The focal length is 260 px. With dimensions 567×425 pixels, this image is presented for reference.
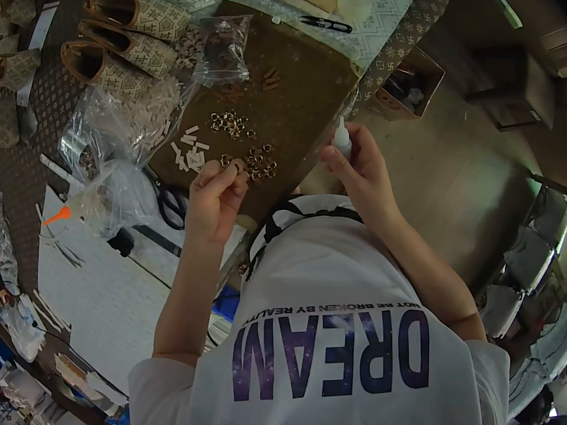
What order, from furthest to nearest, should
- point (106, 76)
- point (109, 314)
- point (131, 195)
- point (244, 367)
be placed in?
point (109, 314) → point (131, 195) → point (106, 76) → point (244, 367)

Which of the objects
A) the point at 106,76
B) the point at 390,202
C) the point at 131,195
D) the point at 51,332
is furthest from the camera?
the point at 51,332

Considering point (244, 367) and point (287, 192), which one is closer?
point (244, 367)

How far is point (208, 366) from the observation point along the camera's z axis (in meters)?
0.194

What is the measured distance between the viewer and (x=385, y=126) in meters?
1.205

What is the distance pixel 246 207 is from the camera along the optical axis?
1.840 feet

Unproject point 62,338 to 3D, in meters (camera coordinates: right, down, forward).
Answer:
(-1.083, 0.623, 0.819)

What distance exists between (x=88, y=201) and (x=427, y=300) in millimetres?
704

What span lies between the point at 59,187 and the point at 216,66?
0.617m

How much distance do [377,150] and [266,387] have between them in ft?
0.861

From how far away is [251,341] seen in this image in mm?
193

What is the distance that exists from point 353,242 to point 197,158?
380mm

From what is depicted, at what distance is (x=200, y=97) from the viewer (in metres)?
0.492

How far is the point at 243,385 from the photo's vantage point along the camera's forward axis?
169mm

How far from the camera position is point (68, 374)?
2.956ft

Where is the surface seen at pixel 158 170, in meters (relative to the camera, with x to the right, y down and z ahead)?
(-0.285, -0.104, 0.546)

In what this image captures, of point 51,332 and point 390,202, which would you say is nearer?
point 390,202

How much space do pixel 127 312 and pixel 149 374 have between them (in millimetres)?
578

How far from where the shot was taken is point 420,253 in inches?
11.09

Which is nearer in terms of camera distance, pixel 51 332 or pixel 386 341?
pixel 386 341

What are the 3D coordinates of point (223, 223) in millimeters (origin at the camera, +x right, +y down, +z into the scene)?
(-79, 14, 338)

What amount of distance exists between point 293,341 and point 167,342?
0.252 metres

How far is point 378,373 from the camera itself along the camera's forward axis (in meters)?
0.172
